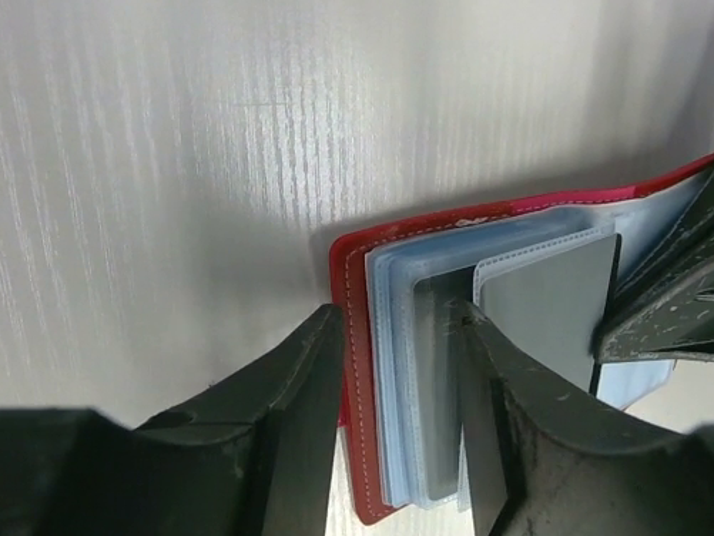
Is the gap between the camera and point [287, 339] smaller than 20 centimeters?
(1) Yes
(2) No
(1)
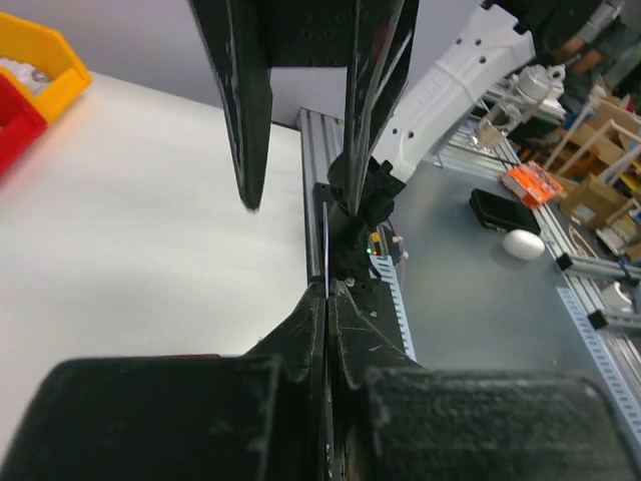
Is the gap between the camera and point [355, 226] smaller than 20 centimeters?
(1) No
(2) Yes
(1)
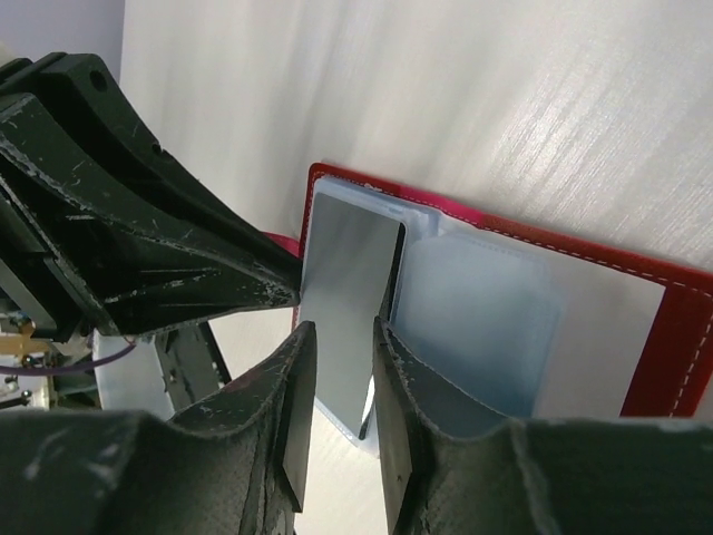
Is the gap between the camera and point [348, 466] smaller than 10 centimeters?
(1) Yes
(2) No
(2)
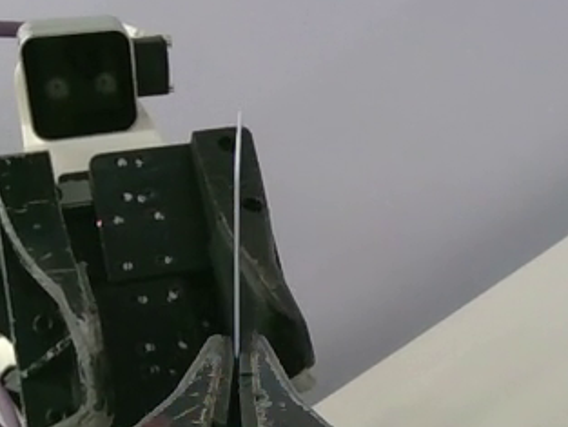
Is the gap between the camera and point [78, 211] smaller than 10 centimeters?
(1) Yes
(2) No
(2)
